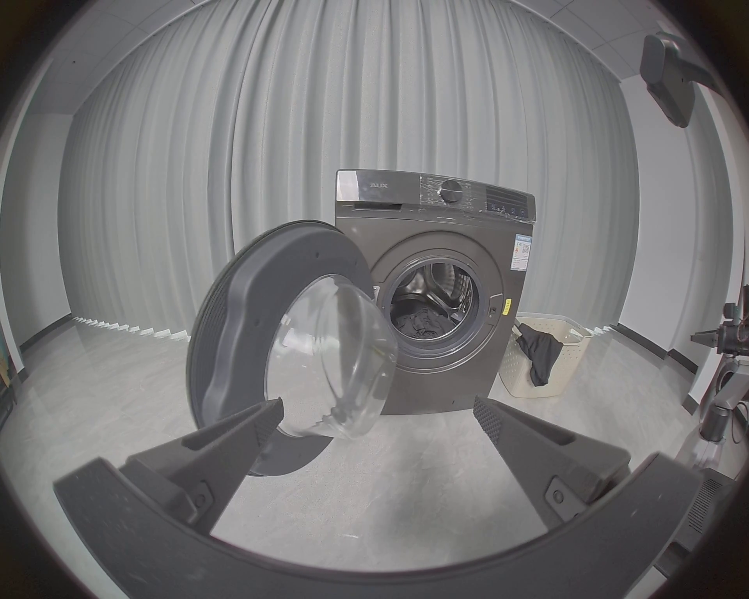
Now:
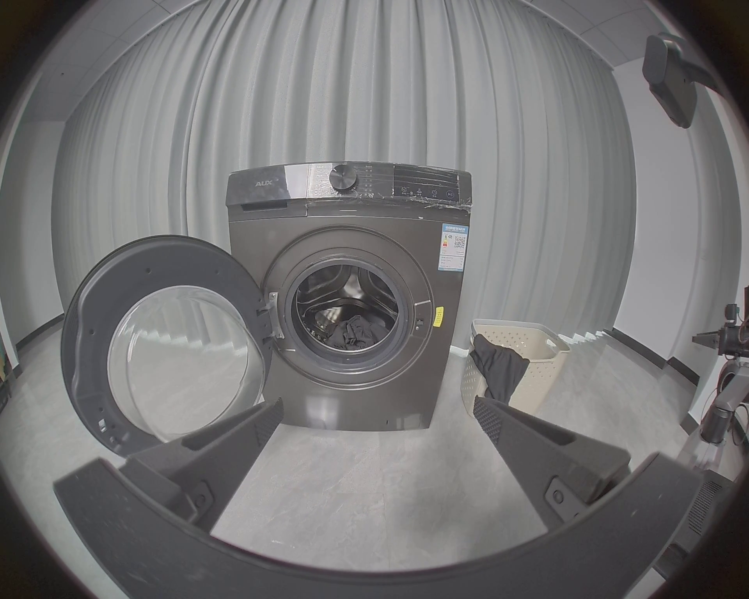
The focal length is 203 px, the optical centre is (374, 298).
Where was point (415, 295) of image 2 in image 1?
[491, 289]
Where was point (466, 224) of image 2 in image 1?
[530, 234]
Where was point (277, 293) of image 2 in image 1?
[379, 286]
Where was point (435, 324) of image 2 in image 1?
[504, 313]
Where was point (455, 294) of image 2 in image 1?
[518, 289]
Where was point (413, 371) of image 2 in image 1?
[482, 353]
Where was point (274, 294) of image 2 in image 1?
[376, 287]
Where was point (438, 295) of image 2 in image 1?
[508, 289]
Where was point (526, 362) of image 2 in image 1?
[560, 345]
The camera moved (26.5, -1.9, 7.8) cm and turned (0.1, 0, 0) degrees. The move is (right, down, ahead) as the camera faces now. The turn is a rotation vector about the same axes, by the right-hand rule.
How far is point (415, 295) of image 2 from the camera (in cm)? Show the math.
Match in image 1: (491, 289)
Lens distortion: too large to triangulate
Estimated depth ≈ 50.4 cm
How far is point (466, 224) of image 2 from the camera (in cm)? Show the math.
Match in image 1: (530, 234)
Lens distortion: too large to triangulate
Estimated depth ≈ 43.9 cm
